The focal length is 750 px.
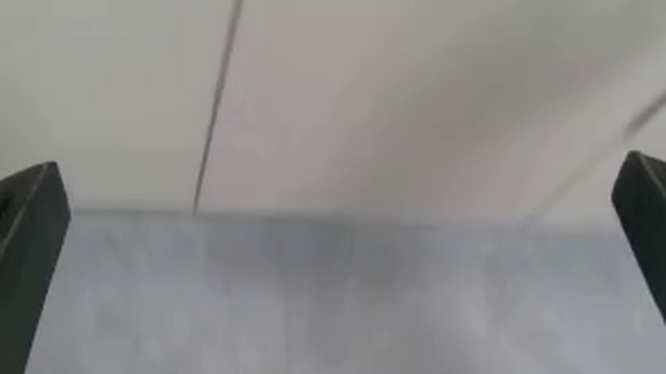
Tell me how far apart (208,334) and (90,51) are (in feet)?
1.359

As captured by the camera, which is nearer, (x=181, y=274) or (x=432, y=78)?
(x=432, y=78)

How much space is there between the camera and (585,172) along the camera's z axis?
81.0 centimetres

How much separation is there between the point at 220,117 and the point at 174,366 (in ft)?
1.082

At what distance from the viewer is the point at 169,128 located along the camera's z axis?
2.137 feet

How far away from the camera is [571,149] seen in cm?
76.3

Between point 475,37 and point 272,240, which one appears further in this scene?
point 272,240

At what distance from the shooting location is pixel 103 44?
0.541m

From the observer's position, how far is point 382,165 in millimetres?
752

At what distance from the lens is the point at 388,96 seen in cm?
64.5

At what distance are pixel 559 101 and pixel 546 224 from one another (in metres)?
0.274

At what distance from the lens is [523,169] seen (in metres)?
0.794

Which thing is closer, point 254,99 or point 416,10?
point 416,10

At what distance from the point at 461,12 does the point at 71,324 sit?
0.545m

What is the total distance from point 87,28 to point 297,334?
48.3 centimetres

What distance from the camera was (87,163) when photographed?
0.689m

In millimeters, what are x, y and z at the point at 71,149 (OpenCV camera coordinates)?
(-240, -35, 665)

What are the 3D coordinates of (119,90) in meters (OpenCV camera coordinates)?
(-0.173, -0.079, 0.592)

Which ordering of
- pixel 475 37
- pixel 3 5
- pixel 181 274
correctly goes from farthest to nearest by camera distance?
pixel 181 274
pixel 475 37
pixel 3 5

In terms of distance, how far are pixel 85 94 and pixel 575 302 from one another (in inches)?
28.04

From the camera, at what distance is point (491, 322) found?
3.159 feet

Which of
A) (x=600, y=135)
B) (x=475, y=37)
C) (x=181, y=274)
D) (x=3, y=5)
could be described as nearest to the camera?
(x=3, y=5)

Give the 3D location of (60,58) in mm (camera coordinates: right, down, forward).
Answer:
(-206, -98, 549)
